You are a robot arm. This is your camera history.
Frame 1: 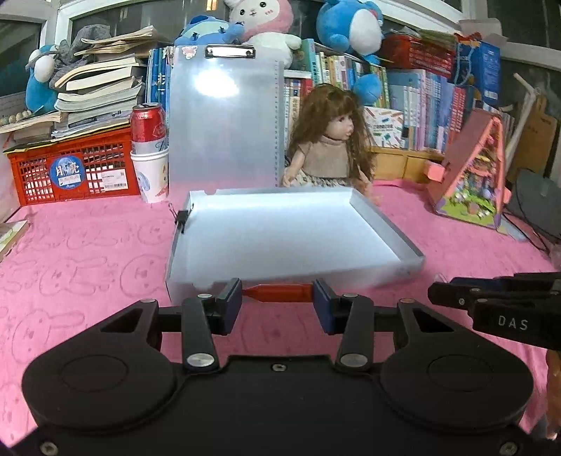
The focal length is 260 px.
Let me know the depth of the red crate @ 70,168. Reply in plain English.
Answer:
The estimated depth of the red crate @ 70,168 from the camera is 431 millimetres.
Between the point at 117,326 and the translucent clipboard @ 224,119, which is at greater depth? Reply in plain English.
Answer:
Of the point at 117,326 and the translucent clipboard @ 224,119, the more distant from the viewpoint is the translucent clipboard @ 224,119.
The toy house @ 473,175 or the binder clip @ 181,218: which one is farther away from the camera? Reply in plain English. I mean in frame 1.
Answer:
Checking the toy house @ 473,175 against the binder clip @ 181,218, the farther from the camera turns out to be the toy house.
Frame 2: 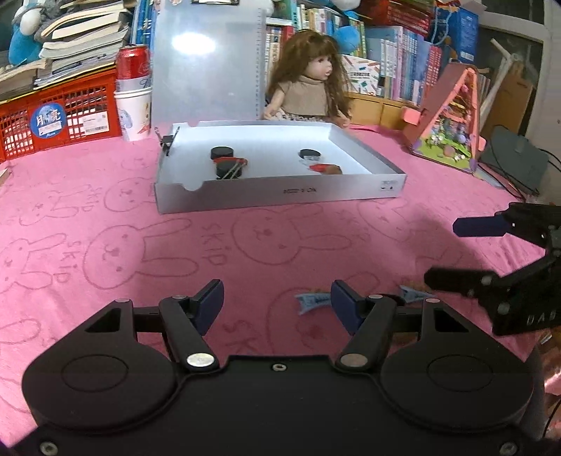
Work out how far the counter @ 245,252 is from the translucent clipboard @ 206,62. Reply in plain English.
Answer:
From the counter @ 245,252 to the translucent clipboard @ 206,62 it is 407 millimetres.
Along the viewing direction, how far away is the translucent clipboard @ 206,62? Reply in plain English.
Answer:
The depth of the translucent clipboard @ 206,62 is 426 millimetres.
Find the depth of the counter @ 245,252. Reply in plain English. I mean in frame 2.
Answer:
In camera coordinates, the counter @ 245,252 has a depth of 217 millimetres.
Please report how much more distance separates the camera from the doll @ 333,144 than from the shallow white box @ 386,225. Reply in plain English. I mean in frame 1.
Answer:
The range offset of the doll @ 333,144 beyond the shallow white box @ 386,225 is 109 millimetres.
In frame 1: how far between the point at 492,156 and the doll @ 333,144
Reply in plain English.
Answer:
The distance separating the point at 492,156 and the doll @ 333,144 is roughly 349 millimetres.
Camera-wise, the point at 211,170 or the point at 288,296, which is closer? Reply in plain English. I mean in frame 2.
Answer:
Of the point at 211,170 and the point at 288,296, the lower depth value goes to the point at 288,296.
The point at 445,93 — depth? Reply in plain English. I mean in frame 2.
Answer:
The point at 445,93 sits 432 millimetres from the camera.
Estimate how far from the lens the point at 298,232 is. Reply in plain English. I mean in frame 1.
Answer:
Along the camera's viewing axis, the point at 298,232 is 386 millimetres out.
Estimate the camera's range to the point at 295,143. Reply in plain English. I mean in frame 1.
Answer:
Looking through the camera, the point at 295,143 is about 505 millimetres away.
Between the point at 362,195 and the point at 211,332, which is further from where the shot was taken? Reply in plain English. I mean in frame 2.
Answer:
Between the point at 211,332 and the point at 362,195, the one lying at greater depth is the point at 362,195.
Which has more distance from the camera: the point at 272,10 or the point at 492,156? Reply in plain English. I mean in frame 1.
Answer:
In terms of distance to the camera, between the point at 492,156 and the point at 272,10 the larger belongs to the point at 272,10.
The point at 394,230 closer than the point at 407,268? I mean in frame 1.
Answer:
No
